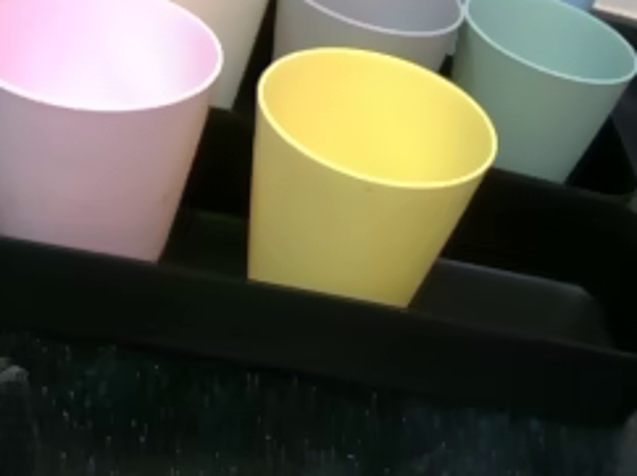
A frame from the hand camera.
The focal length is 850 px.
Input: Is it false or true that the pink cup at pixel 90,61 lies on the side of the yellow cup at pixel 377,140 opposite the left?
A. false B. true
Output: A
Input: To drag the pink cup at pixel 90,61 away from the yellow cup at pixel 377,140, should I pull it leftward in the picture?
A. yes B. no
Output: A
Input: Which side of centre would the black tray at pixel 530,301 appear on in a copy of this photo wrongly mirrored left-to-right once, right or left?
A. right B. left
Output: B
